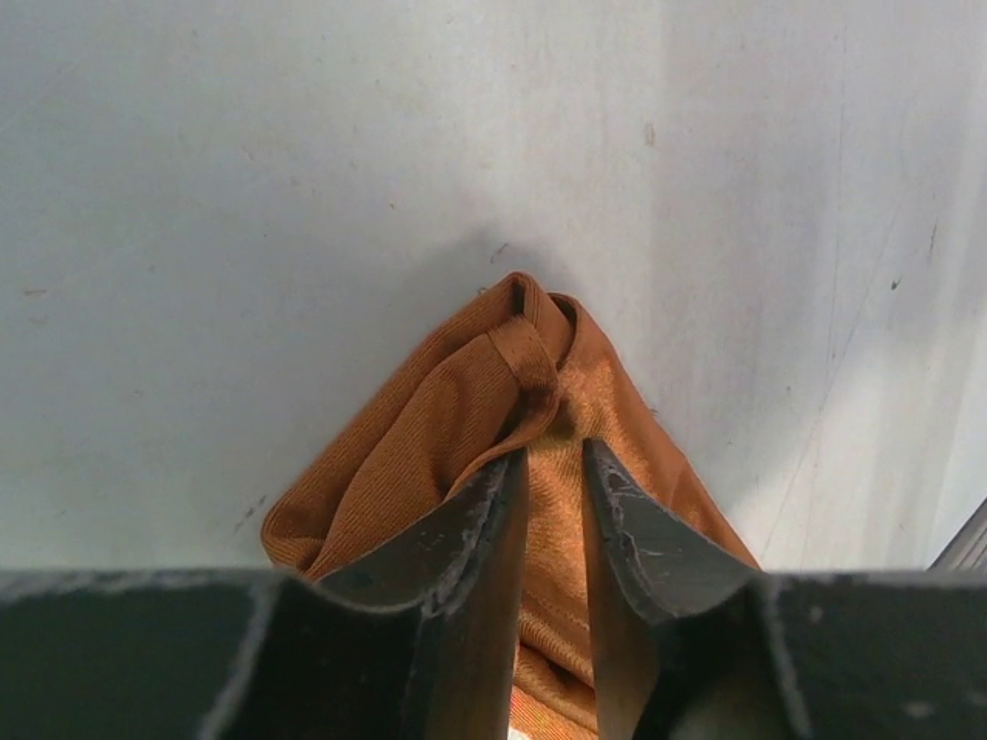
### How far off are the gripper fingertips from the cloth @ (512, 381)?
1 inch

